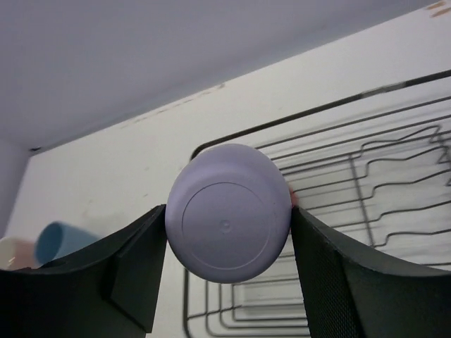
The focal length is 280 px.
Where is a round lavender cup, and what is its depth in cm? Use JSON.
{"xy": [227, 213], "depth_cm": 11.5}
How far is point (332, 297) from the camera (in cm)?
8.3
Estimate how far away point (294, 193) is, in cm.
42.4
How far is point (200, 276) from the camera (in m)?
0.122
